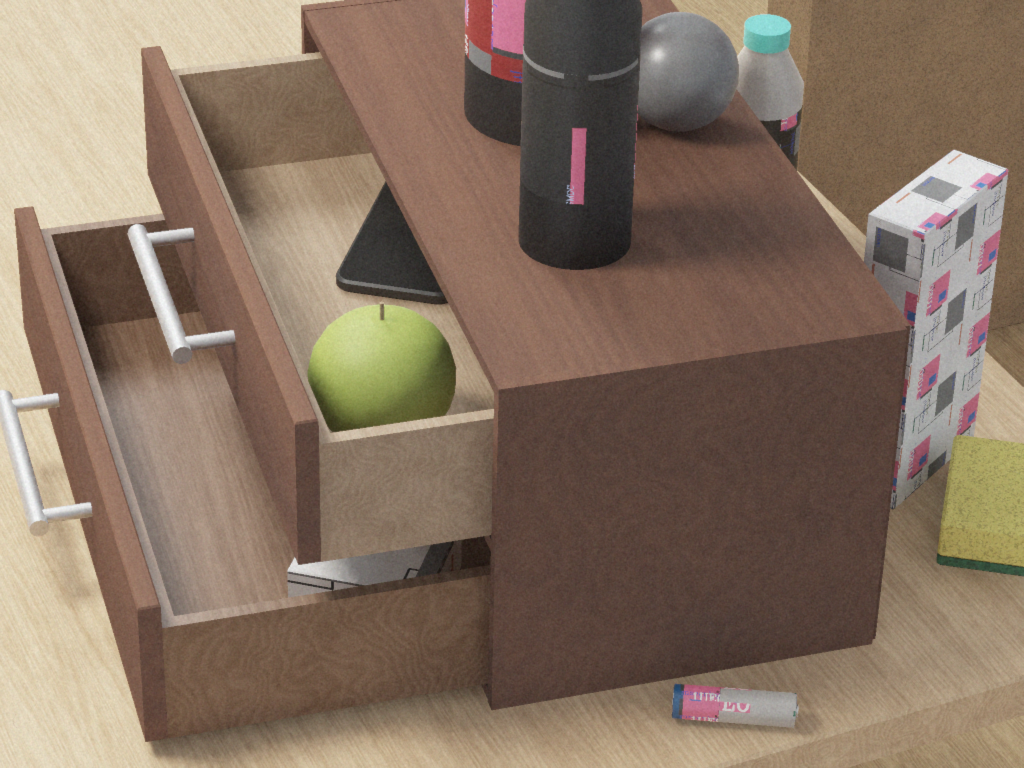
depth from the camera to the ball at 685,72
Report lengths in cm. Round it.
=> 167 cm
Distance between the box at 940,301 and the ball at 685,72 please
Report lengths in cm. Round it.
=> 20 cm
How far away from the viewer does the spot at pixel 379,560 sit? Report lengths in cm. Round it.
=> 164 cm
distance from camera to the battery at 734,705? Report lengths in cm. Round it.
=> 159 cm
